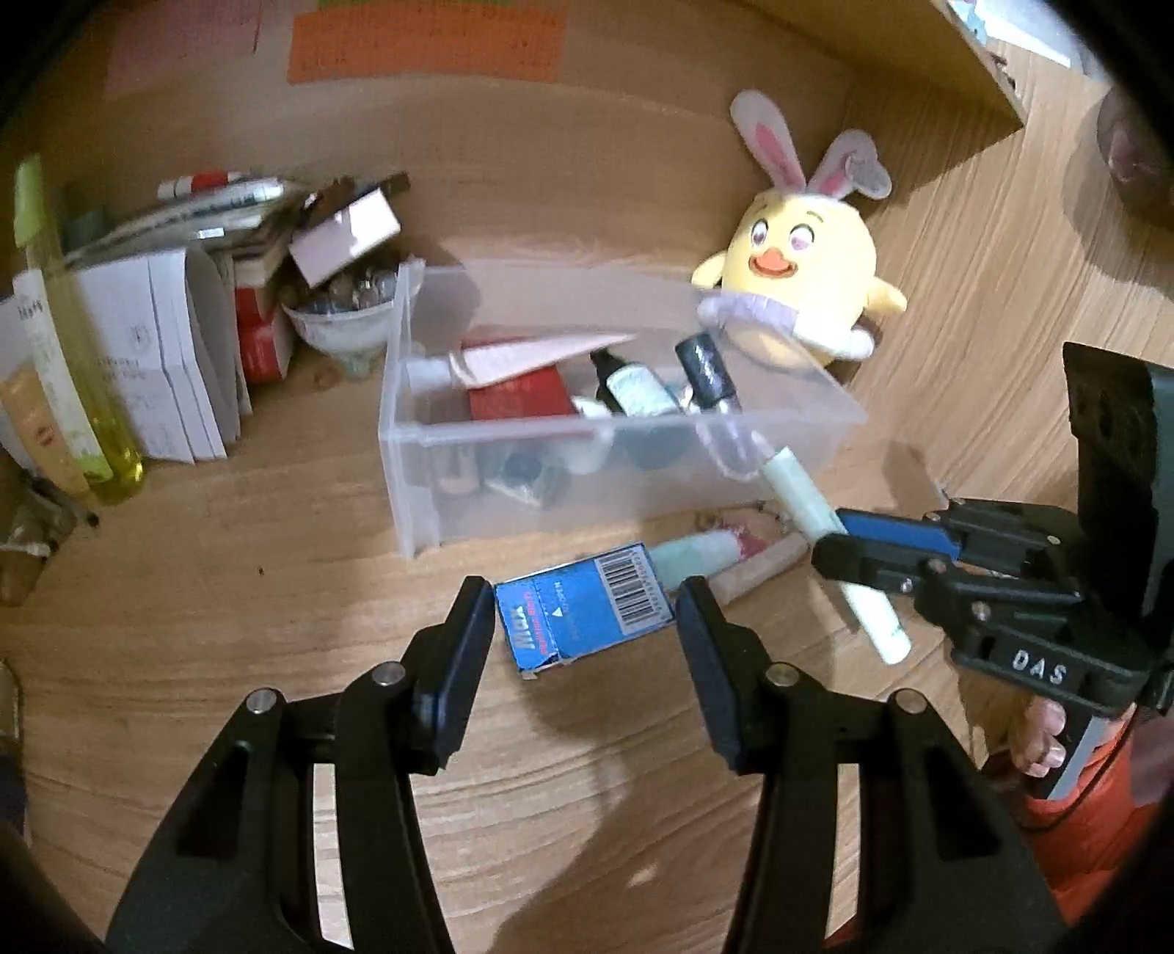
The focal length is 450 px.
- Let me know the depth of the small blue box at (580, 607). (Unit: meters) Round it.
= 0.12
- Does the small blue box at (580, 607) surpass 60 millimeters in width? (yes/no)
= no
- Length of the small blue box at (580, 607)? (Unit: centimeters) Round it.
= 5
